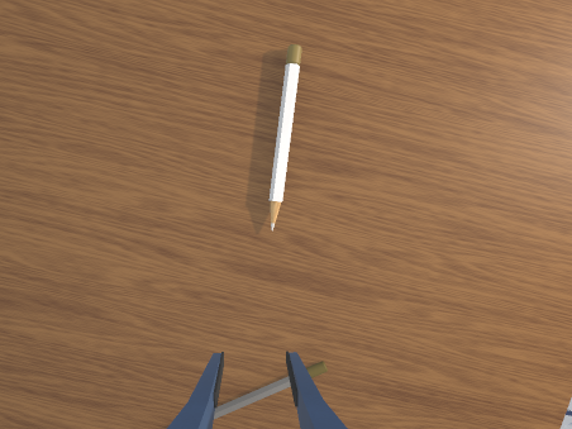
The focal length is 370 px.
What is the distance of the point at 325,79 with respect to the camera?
0.249m

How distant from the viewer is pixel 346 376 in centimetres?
26.2

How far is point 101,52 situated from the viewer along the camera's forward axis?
23.4 centimetres

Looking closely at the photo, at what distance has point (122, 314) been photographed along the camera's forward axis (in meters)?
0.244

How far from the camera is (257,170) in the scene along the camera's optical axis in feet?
0.813

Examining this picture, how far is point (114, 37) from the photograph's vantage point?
0.234 metres

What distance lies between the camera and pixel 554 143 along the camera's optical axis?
0.267m

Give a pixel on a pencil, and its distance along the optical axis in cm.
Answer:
(284, 129), 24.0 cm

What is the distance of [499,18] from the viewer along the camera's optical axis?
10.17 inches

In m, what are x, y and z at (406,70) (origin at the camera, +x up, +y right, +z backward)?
(0.092, 0.076, -0.254)

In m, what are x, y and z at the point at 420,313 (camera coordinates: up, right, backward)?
(-0.070, 0.093, -0.265)
